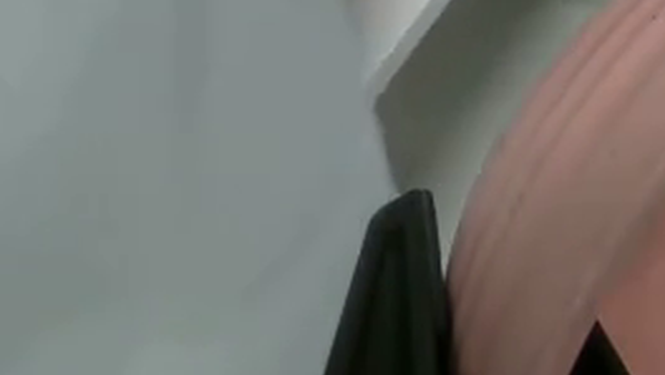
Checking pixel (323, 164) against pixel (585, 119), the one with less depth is pixel (585, 119).
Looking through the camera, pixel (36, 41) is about 222 mm away.
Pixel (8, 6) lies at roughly 212 mm from the camera.
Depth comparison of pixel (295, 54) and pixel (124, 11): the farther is pixel (295, 54).
